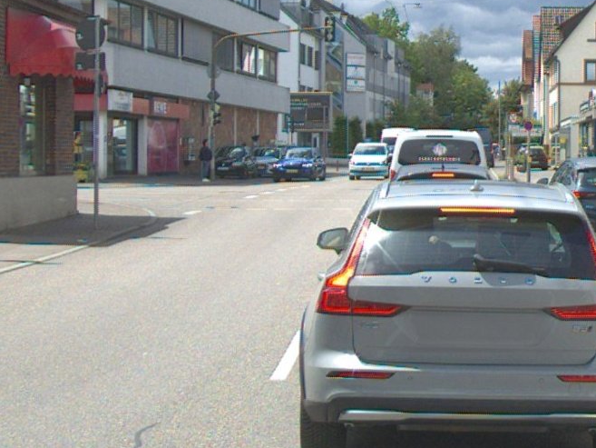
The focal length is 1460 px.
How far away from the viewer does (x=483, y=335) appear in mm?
7240

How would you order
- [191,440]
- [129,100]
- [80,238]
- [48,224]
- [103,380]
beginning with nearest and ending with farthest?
[191,440] → [103,380] → [80,238] → [48,224] → [129,100]

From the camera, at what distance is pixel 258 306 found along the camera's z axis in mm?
16159

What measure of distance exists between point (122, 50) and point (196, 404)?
51898 mm

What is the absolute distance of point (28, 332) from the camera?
14.2m

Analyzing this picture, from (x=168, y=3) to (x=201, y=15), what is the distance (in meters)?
5.58

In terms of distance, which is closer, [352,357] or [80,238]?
[352,357]

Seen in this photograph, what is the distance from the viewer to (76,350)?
505 inches

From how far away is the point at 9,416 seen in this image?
9.64 meters

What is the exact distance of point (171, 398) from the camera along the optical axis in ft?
33.3

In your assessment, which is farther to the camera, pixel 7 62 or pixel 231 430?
pixel 7 62

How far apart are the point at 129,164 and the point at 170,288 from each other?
48.3 metres

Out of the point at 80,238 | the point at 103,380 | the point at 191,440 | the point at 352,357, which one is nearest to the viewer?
the point at 352,357

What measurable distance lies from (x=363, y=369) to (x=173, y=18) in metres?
62.9

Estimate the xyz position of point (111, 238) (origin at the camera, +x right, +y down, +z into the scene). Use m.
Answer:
(-3.26, 0.24, 26.46)

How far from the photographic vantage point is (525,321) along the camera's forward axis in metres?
7.21

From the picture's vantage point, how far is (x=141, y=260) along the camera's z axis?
22581 mm

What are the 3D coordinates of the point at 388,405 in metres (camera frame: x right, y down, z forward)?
(0.44, 0.84, 7.16)

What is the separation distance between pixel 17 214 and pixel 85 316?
12.6m

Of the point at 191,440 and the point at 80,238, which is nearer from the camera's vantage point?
the point at 191,440

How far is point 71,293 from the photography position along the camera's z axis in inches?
704

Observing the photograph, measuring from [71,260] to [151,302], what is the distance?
6.36m

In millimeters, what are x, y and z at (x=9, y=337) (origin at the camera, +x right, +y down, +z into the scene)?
(-2576, 972, 13749)
